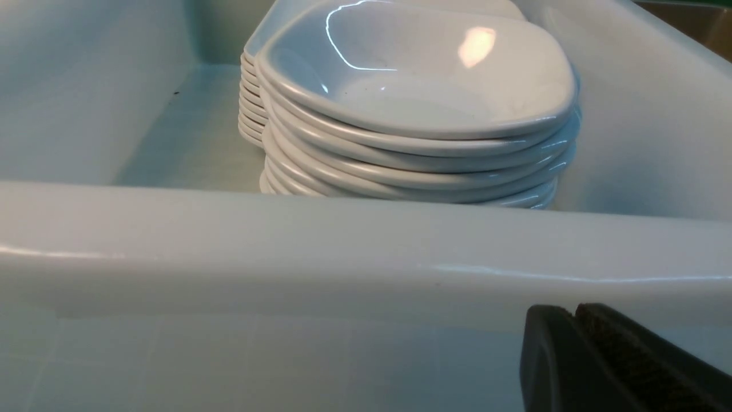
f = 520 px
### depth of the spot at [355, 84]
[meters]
I'd estimate 0.249m.

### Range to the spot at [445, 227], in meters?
Its depth is about 0.139m.

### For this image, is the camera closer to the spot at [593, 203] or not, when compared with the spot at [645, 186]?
no

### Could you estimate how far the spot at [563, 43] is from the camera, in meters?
Around 0.403m.

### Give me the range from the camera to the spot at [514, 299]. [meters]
Roughly 0.130m from the viewpoint.

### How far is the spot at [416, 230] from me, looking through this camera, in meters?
Around 0.137m.

